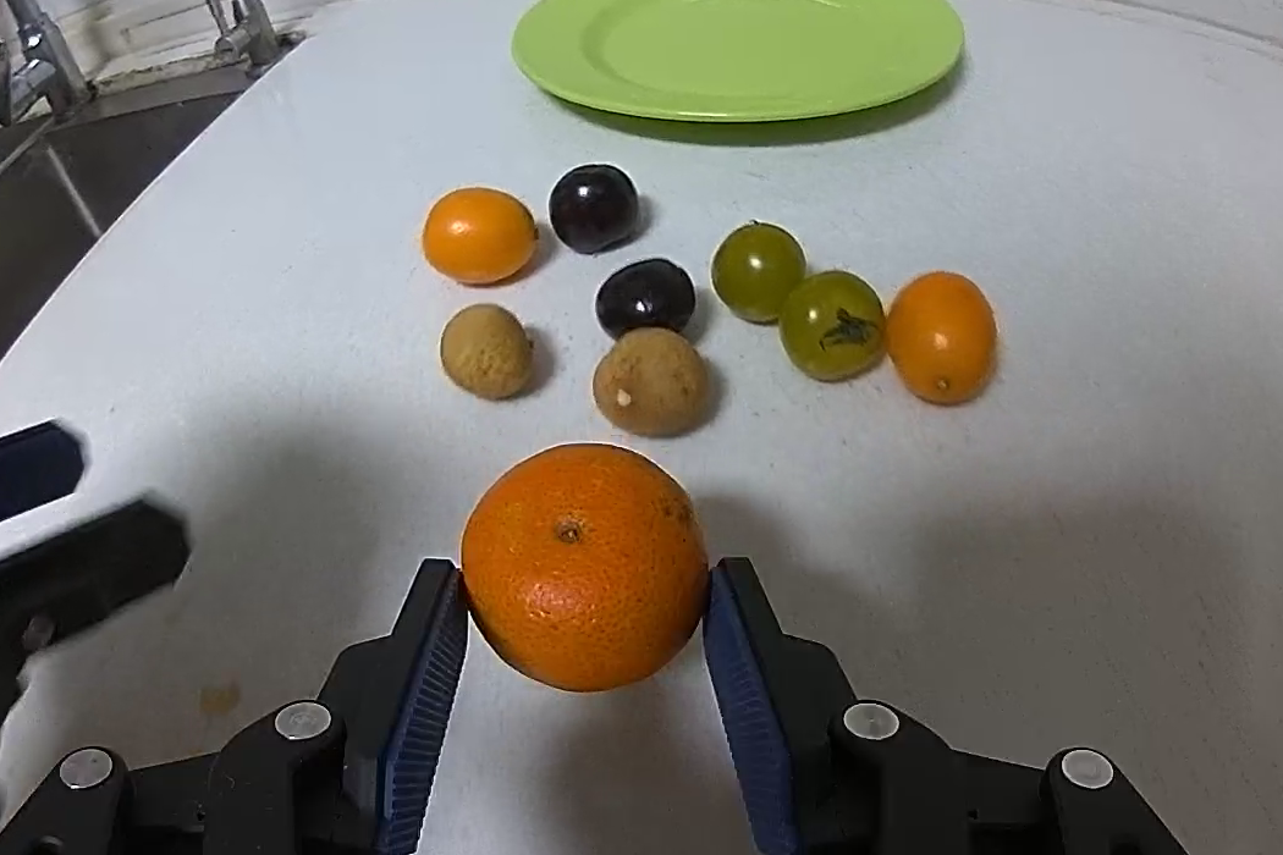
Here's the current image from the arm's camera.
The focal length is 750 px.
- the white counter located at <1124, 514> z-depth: 6.0 inches
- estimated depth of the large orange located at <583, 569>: 4.1 inches
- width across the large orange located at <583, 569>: 1.4 inches
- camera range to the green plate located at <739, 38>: 13.3 inches
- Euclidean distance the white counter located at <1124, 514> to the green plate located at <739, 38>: 11.0 inches
